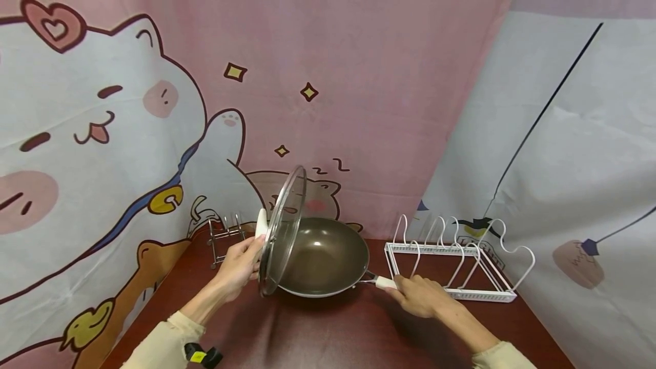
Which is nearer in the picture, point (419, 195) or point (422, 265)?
point (419, 195)

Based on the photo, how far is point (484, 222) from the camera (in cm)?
79.1

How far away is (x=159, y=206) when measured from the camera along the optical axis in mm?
625

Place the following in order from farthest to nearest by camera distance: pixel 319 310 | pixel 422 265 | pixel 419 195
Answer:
pixel 422 265 → pixel 419 195 → pixel 319 310

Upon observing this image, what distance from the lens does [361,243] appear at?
765 millimetres

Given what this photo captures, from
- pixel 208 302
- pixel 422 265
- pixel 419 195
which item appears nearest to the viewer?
pixel 208 302

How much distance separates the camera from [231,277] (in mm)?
432

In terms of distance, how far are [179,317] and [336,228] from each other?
1.566 ft

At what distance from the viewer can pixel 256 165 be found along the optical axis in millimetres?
684

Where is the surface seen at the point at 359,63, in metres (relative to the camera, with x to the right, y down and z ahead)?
(0.082, -0.289, 0.513)

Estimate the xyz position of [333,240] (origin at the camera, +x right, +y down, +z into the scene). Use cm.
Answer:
(3.8, 18.9, 75.7)

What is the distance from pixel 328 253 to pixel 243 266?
363mm

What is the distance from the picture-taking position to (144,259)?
611 mm

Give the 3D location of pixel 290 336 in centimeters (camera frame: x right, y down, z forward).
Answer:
(-7.2, 38.7, 56.0)

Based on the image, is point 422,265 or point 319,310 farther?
point 422,265

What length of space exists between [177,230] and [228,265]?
37.1cm

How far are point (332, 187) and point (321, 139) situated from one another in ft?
0.58

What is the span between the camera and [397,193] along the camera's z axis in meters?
0.73

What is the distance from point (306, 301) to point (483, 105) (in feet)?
2.19

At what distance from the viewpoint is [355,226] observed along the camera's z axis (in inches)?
32.20

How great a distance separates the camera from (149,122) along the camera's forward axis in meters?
0.53

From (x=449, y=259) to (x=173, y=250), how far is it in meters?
0.85

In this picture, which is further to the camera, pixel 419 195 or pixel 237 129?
pixel 419 195
